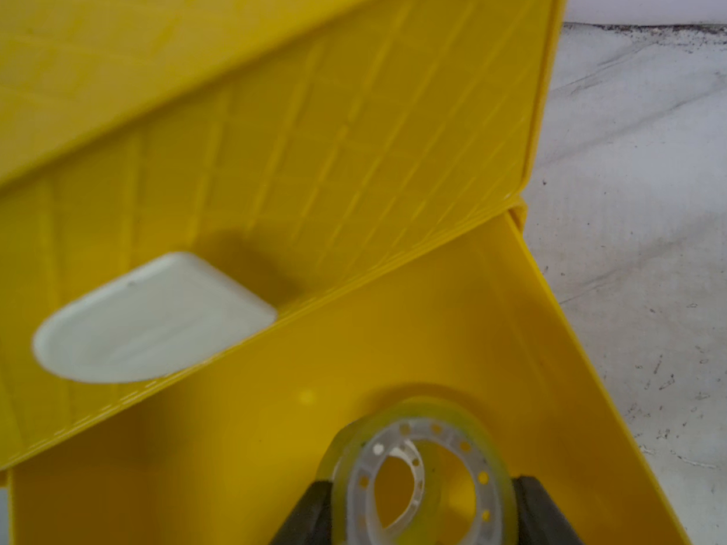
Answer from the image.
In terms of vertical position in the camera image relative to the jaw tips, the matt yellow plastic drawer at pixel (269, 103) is further up.
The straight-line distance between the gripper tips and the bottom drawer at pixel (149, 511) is 14.0 cm.
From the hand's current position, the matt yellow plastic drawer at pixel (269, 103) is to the left.
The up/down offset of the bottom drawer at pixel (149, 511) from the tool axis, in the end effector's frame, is 6.8 cm down.
